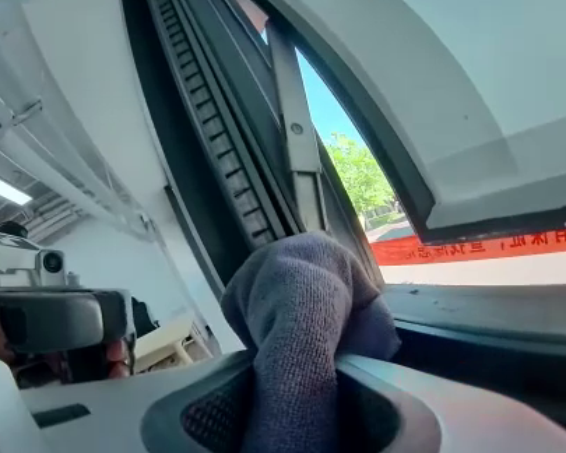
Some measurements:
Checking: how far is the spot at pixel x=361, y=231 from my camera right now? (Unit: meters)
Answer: about 0.216 m
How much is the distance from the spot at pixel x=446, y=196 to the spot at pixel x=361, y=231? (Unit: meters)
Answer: about 0.100 m
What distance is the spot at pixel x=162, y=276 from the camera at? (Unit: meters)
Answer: about 2.930 m
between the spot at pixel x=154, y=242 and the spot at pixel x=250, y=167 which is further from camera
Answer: the spot at pixel x=154, y=242
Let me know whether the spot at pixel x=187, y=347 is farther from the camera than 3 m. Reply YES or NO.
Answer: NO
